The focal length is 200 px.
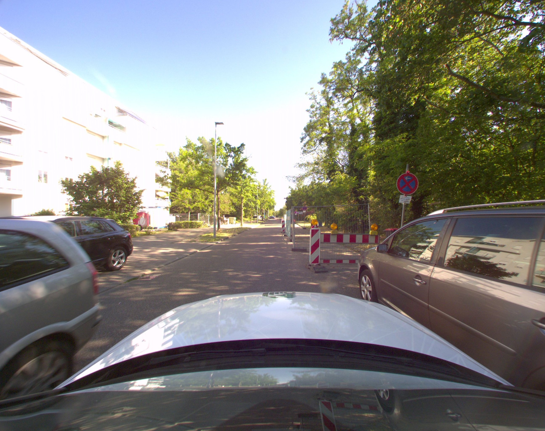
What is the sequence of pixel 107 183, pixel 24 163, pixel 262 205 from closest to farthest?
pixel 107 183, pixel 24 163, pixel 262 205

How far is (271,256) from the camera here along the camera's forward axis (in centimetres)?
788

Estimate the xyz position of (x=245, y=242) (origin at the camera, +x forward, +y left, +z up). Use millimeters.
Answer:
(12914, 1953, -1735)

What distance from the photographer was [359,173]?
14.5 metres

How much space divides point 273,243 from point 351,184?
608cm

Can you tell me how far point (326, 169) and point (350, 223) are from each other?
8.00 metres

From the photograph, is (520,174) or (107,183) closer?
(520,174)

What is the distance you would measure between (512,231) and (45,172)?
2946cm

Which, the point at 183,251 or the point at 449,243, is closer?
the point at 449,243

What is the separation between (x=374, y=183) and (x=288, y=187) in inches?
655

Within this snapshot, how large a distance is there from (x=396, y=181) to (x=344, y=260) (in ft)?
8.84

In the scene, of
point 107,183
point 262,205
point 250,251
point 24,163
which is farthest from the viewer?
point 262,205

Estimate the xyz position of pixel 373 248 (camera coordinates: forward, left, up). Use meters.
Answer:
(2.92, -1.39, -0.49)

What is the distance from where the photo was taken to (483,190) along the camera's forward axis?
18.1ft

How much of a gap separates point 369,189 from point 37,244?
11.6 m

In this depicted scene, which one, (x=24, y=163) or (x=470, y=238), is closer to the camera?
(x=470, y=238)

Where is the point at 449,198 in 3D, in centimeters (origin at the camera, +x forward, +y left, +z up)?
(670, -568, 51)

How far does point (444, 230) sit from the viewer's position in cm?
208

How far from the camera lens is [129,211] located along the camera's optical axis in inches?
643

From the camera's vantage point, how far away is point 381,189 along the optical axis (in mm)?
8469

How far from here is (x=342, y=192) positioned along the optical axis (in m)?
13.9

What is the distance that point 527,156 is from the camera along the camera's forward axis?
5880 millimetres

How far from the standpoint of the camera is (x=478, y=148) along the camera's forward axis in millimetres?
7337
